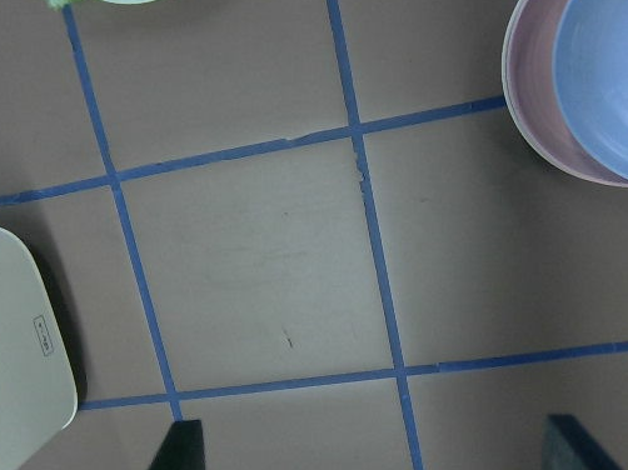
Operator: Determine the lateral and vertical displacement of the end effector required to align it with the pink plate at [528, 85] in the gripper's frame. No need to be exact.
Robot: Right: 0.15 m, up: 0.13 m.
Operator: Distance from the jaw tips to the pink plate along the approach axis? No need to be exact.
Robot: 0.33 m.
